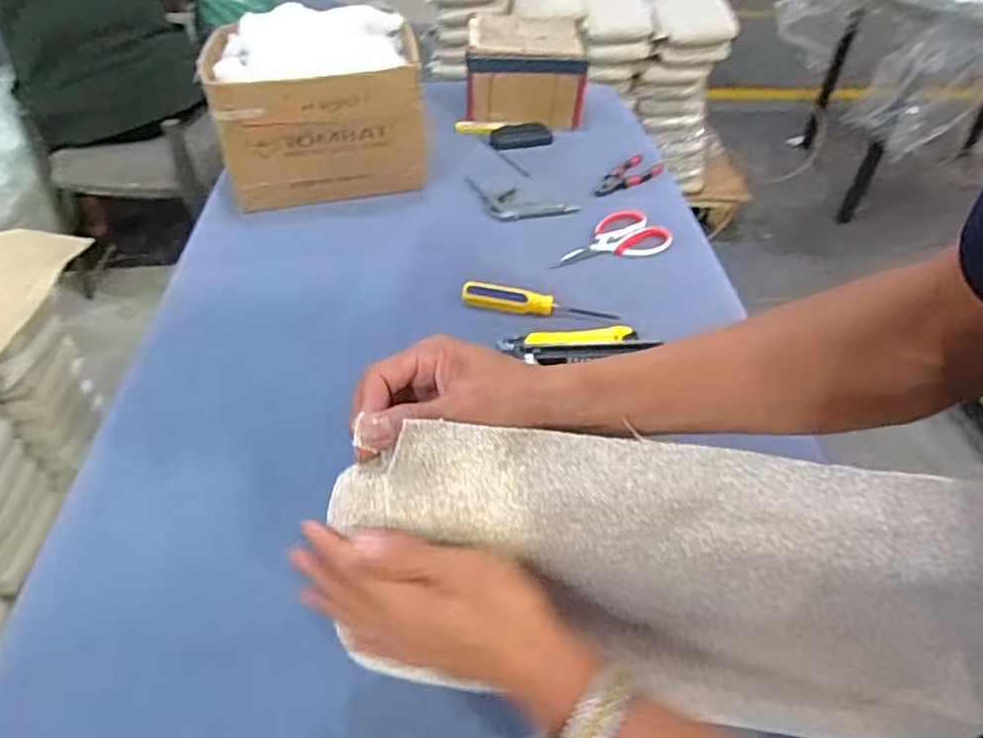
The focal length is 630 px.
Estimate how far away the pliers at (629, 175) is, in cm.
103.8
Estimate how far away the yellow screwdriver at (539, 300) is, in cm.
79.5
